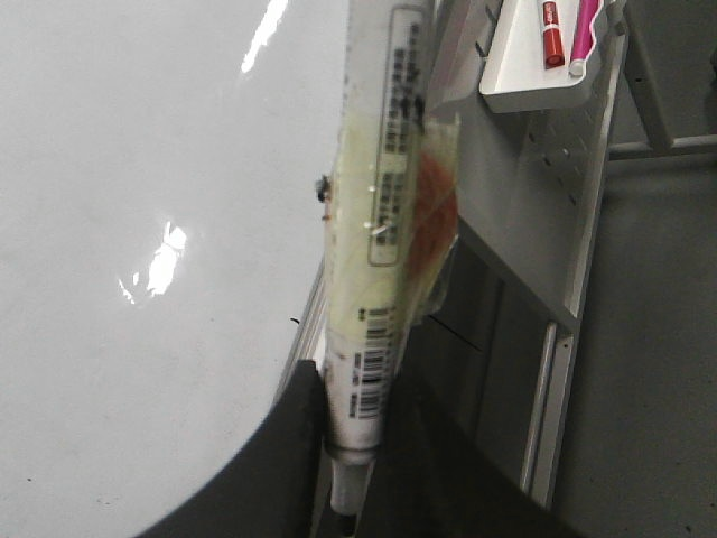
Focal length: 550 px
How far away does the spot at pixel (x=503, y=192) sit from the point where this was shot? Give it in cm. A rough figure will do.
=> Somewhere near 51 cm.
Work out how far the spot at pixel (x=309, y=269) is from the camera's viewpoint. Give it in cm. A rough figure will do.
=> 28 cm, roughly.
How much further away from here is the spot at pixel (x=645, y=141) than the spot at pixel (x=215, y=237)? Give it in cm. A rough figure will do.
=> Approximately 72 cm.
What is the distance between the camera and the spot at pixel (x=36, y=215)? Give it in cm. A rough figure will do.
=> 24 cm or so.
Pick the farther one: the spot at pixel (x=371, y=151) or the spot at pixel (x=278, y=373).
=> The spot at pixel (x=278, y=373) is farther.
